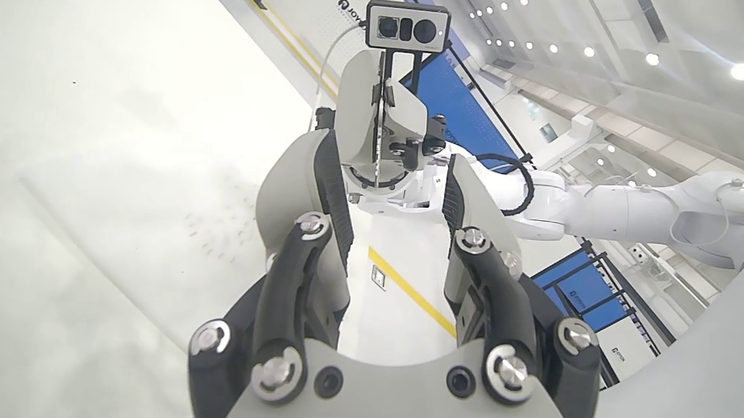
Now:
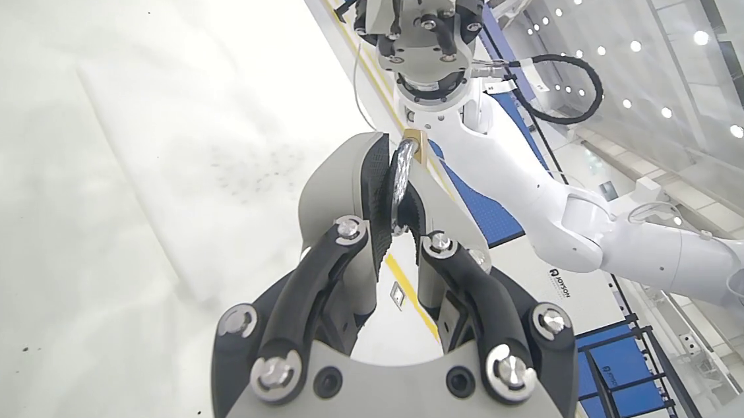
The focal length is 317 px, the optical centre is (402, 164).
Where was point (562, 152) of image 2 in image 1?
[503, 104]
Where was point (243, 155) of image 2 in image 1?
[217, 211]
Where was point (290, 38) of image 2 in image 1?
[225, 60]
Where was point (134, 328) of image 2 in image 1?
out of view
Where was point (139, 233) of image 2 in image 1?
[143, 334]
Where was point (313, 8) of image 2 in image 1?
[228, 2]
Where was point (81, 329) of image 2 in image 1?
out of view
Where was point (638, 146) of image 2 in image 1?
[569, 86]
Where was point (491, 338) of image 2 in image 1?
on the gripper
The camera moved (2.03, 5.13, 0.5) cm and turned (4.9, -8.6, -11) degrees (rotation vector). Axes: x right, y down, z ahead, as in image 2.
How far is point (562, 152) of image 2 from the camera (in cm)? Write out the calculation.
Match in image 1: (503, 104)
Lens distortion: small
With the camera's turn undone = (503, 104) rotated by (-4.9, 8.6, 11) degrees = (565, 155)
Disparity in x = 565 - 562 = 3 px, too small to triangulate
Estimated depth ≈ 663.2 cm
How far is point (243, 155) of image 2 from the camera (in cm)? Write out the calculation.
Match in image 1: (217, 211)
Lens distortion: small
With the camera's turn undone = (217, 211) rotated by (-4.9, 8.6, 11) degrees = (267, 205)
Disparity in y = 205 - 155 = 50 px
Pixels from centre = 205 - 164 = 41 px
Depth = (focal length × move down - pixels from centre × move ahead) / disparity = (317 × 5.13 - 41 × 0.5) / 50 = (1626.21 - 20.5) / 50 = 1605.71 / 50 = 32.1 cm
